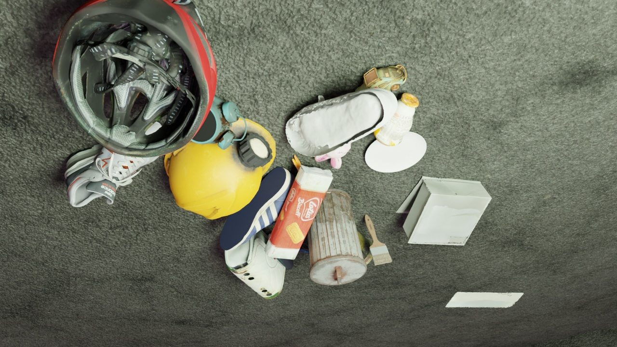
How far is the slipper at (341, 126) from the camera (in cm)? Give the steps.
Edges: (286, 138), (397, 101)
Physical span across the view ≈ 21.2 cm
Span in the image = √((397 − 286)² + (138 − 101)²) = 117 px
Focal length ≈ 440 px
Depth = focal length × physical span / span in the image = 440 × 21.2 / 117 = 79.7 cm
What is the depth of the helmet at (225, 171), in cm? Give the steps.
Edges: (172, 193), (275, 143)
Physical span across the view ≈ 23.3 cm
Span in the image = √((275 − 172)² + (193 − 143)²) = 114 px
Depth = focal length × physical span / span in the image = 440 × 23.3 / 114 = 89.9 cm
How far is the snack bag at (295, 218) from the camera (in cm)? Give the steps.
Edges: (318, 168), (277, 258)
Physical span across the view ≈ 21.7 cm
Span in the image = √((318 − 277)² + (258 − 168)²) = 99 px
Depth = focal length × physical span / span in the image = 440 × 21.7 / 99 = 96.4 cm
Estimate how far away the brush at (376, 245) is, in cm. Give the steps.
Edges: (366, 214), (383, 264)
Physical span across the view ≈ 13.4 cm
Span in the image = √((383 − 366)² + (264 − 214)²) = 53 px
Depth = focal length × physical span / span in the image = 440 × 13.4 / 53 = 111.2 cm
